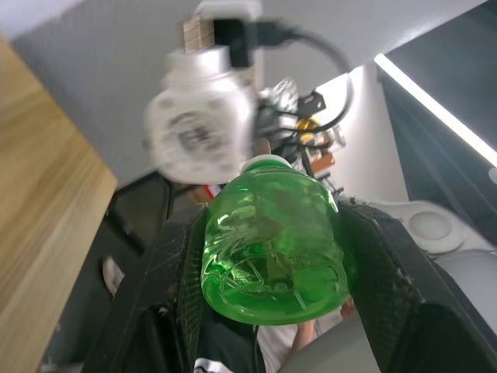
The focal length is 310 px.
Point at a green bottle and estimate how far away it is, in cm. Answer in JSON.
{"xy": [273, 271], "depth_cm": 8.8}
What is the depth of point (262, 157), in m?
0.121
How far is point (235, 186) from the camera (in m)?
0.099
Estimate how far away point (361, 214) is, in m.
0.084
